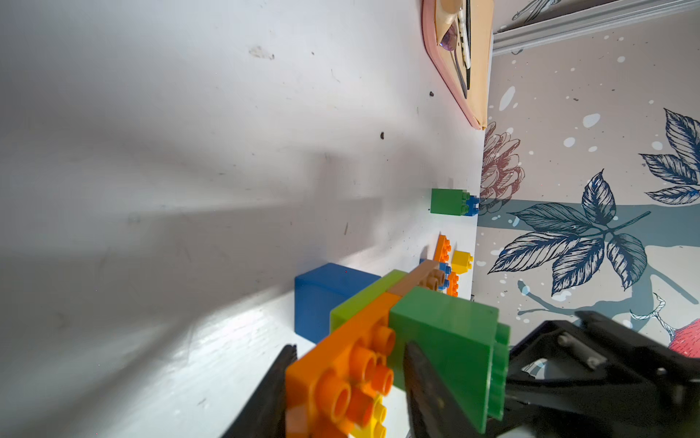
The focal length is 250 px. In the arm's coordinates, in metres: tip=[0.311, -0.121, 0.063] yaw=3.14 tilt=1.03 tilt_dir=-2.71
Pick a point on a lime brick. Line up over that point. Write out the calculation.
Lime brick: at (359, 301)
Where the gripper would land: (349, 353)
Gap right in the picture ≈ 0.015 m
Gap up in the picture ≈ 0.013 m
Picture right, in the arm's axes = (cos(yaw), sin(yaw)) = (cos(3.14), sin(3.14)) = (-1.000, 0.002)
Picture up, in the arm's axes = (-sin(yaw), cos(yaw)) = (-0.002, -1.000)
Move = gap right × picture right + gap up × picture up = 0.015 × (-1.000, 0.002) + 0.013 × (-0.002, -1.000) = (-0.015, -0.013) m
New position = tip + move = (0.311, -0.121) + (-0.015, -0.013) = (0.296, -0.134) m
Length of the move = √((-0.015)² + (-0.013)²) = 0.01985 m
Lined up before moving (within 0.02 m)? 0.01985 < 0.02, so yes
